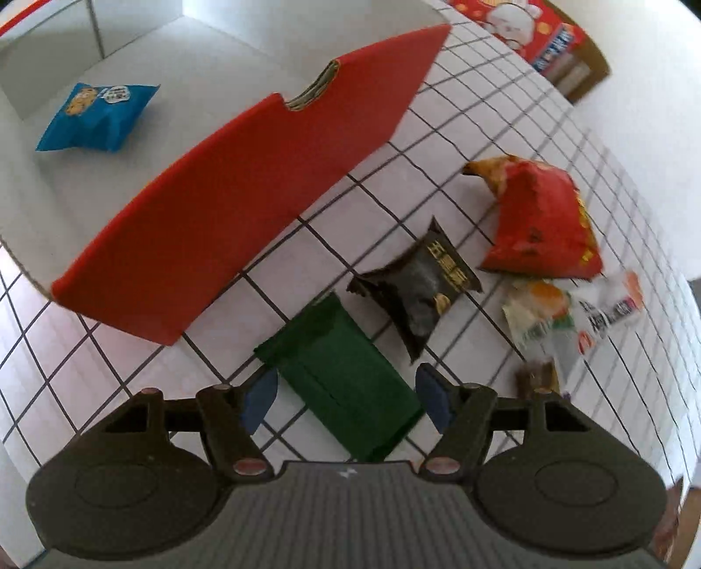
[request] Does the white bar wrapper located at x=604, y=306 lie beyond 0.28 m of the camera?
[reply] No.
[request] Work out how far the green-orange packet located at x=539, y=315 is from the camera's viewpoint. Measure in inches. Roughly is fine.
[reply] 7 in from the camera.
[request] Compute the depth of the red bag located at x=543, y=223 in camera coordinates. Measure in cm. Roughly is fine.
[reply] Roughly 17 cm from the viewpoint.
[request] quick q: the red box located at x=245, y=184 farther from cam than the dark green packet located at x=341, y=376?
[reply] No.
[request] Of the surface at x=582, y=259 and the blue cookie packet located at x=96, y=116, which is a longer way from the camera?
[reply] My answer is the surface at x=582, y=259.
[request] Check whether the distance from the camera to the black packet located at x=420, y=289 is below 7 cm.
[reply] No.
